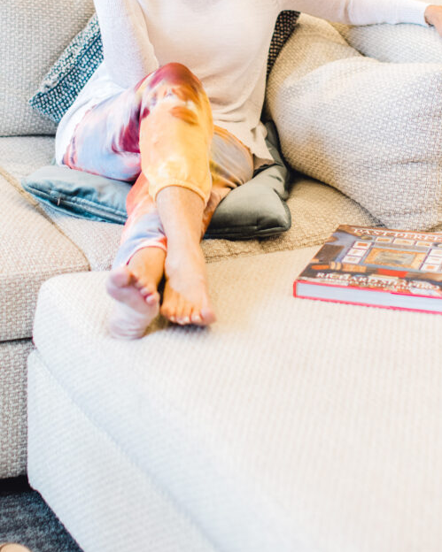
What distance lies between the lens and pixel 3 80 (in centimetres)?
242

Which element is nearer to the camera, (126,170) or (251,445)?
(251,445)

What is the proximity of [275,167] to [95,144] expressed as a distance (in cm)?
36

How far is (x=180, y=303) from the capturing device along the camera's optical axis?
5.37 ft

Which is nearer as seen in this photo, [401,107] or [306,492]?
[306,492]

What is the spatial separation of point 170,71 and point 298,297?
1.59 ft

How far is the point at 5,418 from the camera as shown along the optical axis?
193cm

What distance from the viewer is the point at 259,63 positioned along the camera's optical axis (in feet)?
7.65

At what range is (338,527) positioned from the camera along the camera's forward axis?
4.01 ft

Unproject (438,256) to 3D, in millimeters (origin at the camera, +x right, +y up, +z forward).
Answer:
(339, 31, 1840)

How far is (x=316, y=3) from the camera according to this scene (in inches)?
94.1

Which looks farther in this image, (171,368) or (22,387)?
(22,387)

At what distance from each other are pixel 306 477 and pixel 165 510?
26 cm

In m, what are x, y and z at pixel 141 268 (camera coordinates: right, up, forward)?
(-0.12, 0.01, 1.72)

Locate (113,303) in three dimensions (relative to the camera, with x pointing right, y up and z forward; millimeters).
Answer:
(-156, -41, 1703)

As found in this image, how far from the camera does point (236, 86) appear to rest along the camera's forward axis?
7.56 feet

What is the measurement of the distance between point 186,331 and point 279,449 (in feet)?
1.09

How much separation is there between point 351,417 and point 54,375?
0.54 m

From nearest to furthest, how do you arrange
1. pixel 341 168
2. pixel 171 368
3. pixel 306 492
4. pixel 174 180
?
pixel 306 492 → pixel 171 368 → pixel 174 180 → pixel 341 168

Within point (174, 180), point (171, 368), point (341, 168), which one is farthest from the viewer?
point (341, 168)

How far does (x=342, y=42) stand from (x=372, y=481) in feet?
4.46

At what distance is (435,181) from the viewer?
204 centimetres

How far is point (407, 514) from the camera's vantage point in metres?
1.24
